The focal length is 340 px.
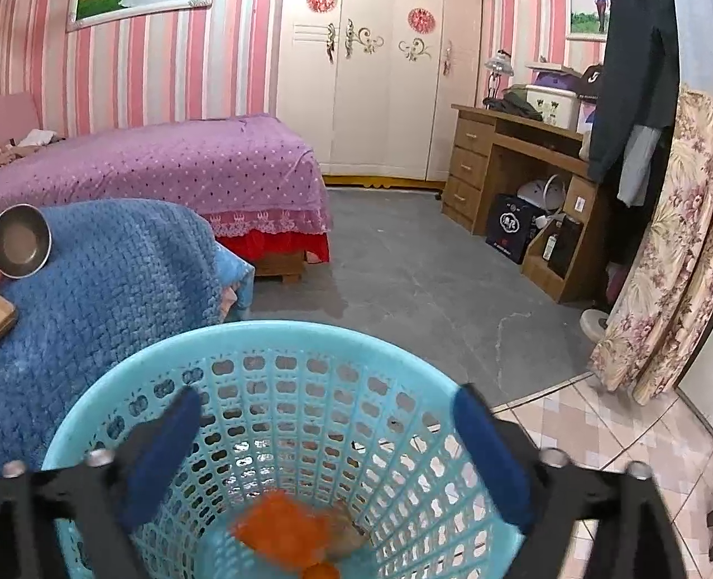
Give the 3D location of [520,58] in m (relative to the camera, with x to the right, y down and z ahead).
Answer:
(1.223, -1.643, 1.859)

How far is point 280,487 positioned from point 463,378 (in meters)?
0.721

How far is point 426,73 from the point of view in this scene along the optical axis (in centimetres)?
219.2

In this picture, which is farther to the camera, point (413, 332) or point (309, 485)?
point (413, 332)

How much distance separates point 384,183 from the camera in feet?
8.407

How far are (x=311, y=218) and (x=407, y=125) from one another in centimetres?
177.4

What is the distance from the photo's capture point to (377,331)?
3.509ft

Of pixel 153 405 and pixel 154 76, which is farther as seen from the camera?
pixel 154 76

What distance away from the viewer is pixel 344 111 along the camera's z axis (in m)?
2.195

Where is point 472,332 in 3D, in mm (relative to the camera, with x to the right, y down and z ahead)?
(395, 145, 1114)

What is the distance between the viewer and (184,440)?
3.32 inches

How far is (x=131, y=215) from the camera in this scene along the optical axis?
1.172 ft

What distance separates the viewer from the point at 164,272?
1.120 feet

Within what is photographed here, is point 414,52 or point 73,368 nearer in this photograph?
point 73,368

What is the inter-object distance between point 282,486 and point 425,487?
0.559ft

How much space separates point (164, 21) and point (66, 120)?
3.992 ft

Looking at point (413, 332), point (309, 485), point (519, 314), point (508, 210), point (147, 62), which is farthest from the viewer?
point (147, 62)

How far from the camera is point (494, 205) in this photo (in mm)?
1791

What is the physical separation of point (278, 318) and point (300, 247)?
23.8 cm

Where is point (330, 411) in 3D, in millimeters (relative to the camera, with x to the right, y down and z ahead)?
(-20, 97, 259)

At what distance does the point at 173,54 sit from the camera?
201.0 centimetres

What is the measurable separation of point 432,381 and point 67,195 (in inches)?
44.58

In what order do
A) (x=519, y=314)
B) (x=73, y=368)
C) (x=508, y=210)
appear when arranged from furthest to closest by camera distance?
(x=508, y=210)
(x=519, y=314)
(x=73, y=368)
